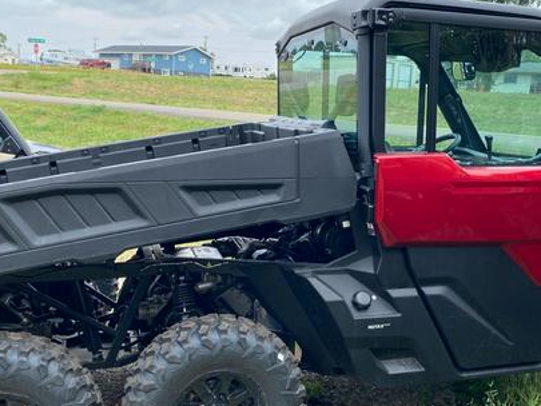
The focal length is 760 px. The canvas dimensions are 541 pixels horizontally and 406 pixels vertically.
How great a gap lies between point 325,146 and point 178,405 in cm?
130

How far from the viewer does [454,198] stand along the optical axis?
3.46 m

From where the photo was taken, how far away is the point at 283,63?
4.64 metres

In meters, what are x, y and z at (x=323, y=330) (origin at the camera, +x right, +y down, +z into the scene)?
(0.25, 0.61, 3.58)

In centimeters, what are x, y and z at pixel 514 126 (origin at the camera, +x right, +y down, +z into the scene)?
(123, -39, 379)

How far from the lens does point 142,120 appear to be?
73.3 ft

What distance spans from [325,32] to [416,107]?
703 millimetres

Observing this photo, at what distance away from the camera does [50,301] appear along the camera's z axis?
3559 millimetres

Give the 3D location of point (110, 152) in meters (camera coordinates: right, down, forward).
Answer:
(-0.85, -0.26, 4.03)

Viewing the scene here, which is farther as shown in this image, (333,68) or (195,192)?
(333,68)

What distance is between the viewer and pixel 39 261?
3.09 m

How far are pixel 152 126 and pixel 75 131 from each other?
230 cm

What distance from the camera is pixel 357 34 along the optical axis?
345 centimetres

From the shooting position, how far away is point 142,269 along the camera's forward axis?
350 centimetres

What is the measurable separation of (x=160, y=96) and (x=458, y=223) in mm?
30219

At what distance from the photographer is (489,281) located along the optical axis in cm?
362

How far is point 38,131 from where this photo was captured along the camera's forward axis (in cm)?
1999

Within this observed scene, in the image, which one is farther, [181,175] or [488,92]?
[488,92]

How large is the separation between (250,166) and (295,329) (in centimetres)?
88

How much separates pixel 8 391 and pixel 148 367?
0.56 m
